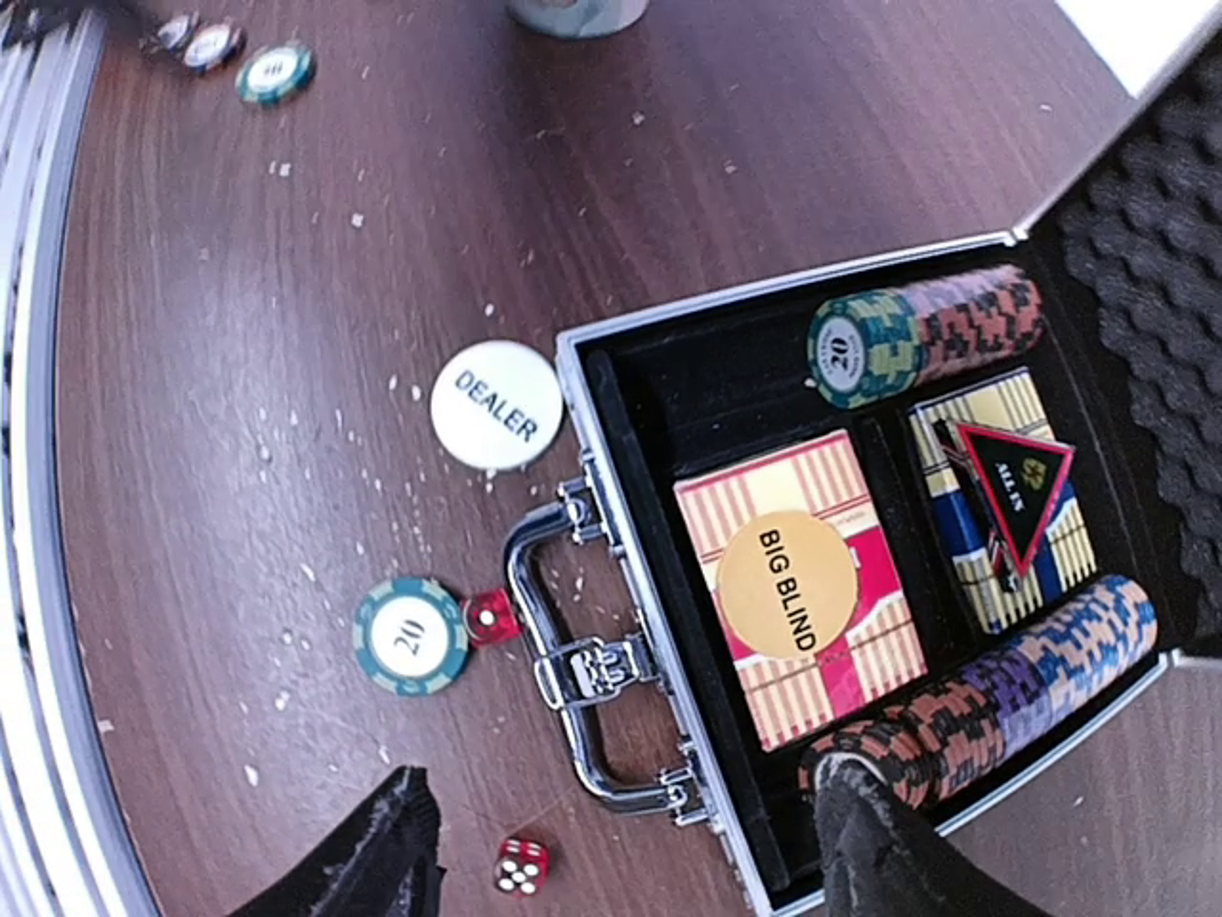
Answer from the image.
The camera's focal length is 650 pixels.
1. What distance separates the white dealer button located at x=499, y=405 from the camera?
23 cm.
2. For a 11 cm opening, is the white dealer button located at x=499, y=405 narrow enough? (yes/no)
Yes.
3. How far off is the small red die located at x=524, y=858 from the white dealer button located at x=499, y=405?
16 cm.
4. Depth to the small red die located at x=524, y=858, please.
18 cm.
